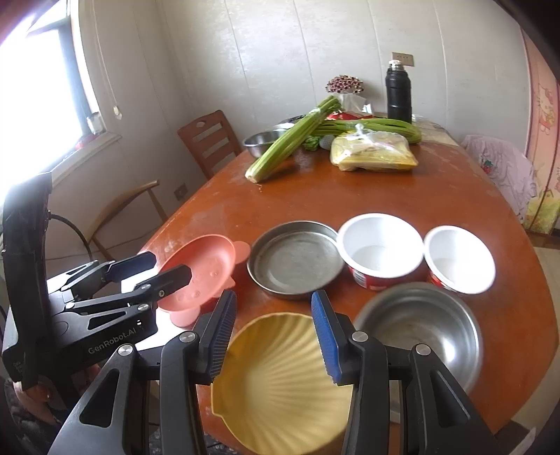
The picture puts the spot at pixel (371, 348) at a depth of 6.8 centimeters.
The estimated depth of the spot at pixel (290, 278) from the camera is 29.3 centimeters.
The distance between the camera and the spot at pixel (403, 191) comes out to 38.9 centimeters.
Relative to the steel bowl at (420, 329), the spot at pixel (266, 202) is further back by 26.5 centimeters.
From the lens, the yellow shell plate at (280, 385) is about 18.4 centimeters away.
